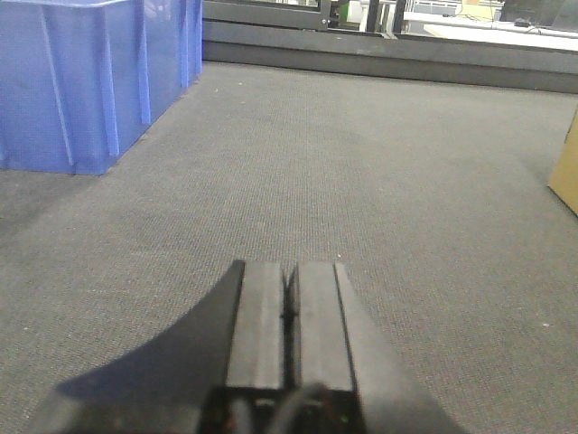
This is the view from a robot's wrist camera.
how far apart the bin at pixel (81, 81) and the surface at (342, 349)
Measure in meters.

0.413 m

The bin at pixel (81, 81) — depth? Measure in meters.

0.416 m

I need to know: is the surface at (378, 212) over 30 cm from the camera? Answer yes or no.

Yes

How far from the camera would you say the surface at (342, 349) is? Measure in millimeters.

77 mm

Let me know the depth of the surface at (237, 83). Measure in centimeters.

85.4 cm

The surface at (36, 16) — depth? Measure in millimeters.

377 mm

